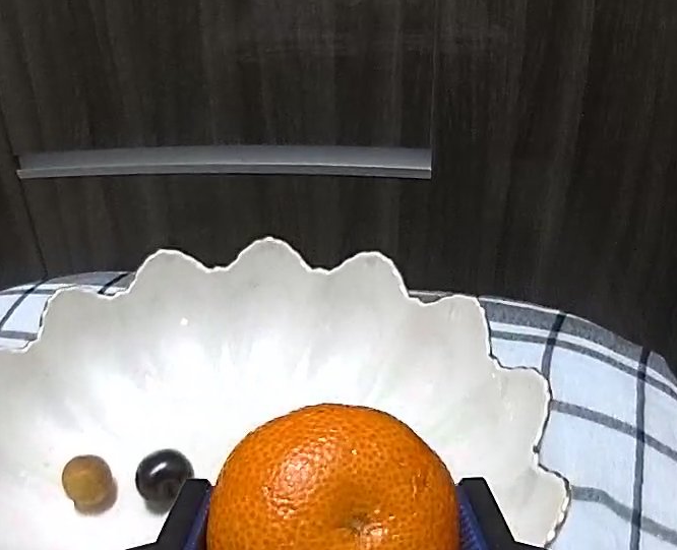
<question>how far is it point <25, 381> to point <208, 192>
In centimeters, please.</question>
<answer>53.4</answer>
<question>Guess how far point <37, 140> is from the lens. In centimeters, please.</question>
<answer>78.6</answer>
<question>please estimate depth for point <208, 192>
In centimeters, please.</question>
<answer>80.6</answer>
